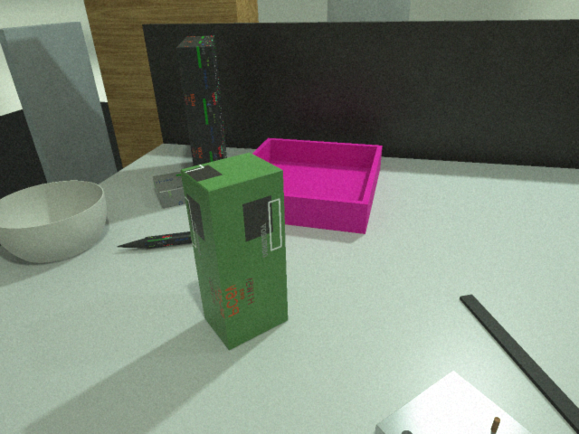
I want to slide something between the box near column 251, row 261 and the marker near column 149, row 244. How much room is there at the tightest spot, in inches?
5 inches

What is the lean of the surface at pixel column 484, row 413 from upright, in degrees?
90°

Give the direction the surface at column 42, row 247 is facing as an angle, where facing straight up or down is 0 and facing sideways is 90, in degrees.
76°

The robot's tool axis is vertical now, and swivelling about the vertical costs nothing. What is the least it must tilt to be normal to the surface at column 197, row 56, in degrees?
90°

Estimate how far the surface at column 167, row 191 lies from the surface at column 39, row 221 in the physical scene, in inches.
7 inches

